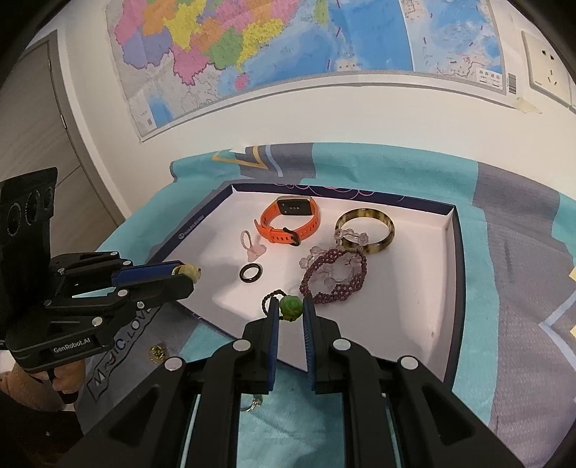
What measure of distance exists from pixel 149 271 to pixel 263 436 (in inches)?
5.53

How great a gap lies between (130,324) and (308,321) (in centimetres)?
22.5

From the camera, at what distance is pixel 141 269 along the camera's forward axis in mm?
135

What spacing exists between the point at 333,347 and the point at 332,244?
148 mm

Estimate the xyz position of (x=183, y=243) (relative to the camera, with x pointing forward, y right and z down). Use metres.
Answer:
(0.257, -0.133, -0.007)

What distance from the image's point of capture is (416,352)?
0.405ft

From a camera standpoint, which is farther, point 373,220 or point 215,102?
point 215,102

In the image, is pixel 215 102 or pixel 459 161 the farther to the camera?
pixel 215 102

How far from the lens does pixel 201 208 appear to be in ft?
0.91

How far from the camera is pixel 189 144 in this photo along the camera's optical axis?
1.555 ft

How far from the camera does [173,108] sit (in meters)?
0.40

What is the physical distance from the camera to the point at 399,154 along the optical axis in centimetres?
25.9

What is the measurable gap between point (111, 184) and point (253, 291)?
1416mm

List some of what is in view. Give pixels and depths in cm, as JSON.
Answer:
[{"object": "brighter green carved bead", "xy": [291, 308], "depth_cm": 12.5}, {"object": "white tray", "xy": [414, 306], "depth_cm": 14.9}]

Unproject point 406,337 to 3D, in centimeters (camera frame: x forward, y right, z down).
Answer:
(13.4, 8.5, 6.3)

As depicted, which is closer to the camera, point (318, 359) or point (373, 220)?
point (318, 359)

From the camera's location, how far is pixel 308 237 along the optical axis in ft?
0.76

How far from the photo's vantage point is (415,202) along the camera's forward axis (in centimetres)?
19.6
